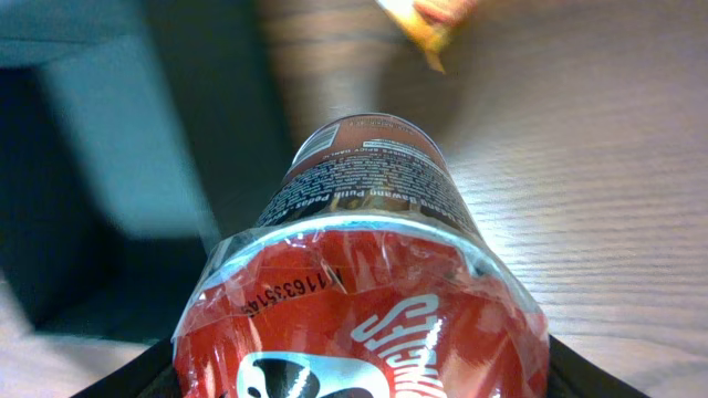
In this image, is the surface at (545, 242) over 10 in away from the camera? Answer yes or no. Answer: no
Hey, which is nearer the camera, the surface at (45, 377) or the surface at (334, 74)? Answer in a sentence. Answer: Checking the surface at (45, 377) against the surface at (334, 74), the one with less depth is the surface at (334, 74).
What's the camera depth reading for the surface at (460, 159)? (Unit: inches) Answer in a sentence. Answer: Measured from the camera, the surface at (460, 159) is 7.3 in away.
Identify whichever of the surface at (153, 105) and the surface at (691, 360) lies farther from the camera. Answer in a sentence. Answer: Looking at the surface at (153, 105) and the surface at (691, 360), the one further back is the surface at (153, 105).
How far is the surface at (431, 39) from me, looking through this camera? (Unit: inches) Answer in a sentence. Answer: The camera sees the surface at (431, 39) at a depth of 6.0 in.
